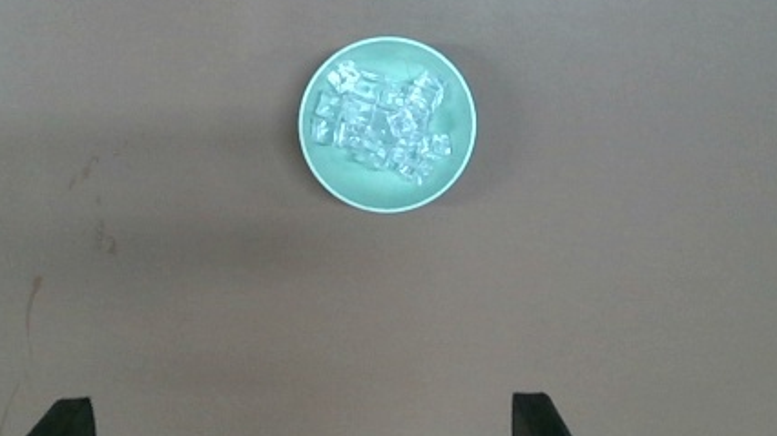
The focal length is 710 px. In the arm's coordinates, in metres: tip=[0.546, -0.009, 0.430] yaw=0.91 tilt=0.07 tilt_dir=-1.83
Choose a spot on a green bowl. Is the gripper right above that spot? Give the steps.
Green bowl: pixel (393, 57)
Spot straight below the gripper: (363, 153)
Offset right in the image ≈ 0.024 m
Offset up in the image ≈ 0.075 m
Image right, in the arm's axes = (cos(yaw), sin(yaw)) = (cos(0.91), sin(0.91)) = (0.614, 0.790)
Image up, in the arm's axes = (-sin(yaw), cos(yaw)) = (-0.790, 0.614)
Move = offset right · image right + offset up · image up = 0.024 · (0.614, 0.790) + 0.075 · (-0.790, 0.614) = (-0.045, 0.065) m
Target = tip + move = (0.546, -0.009) + (-0.045, 0.065) = (0.501, 0.056) m
Length of the move = √((-0.045)² + 0.065²) = 0.079 m
Lined up (within 0.02 m)? 0.079 ≥ 0.02, so no
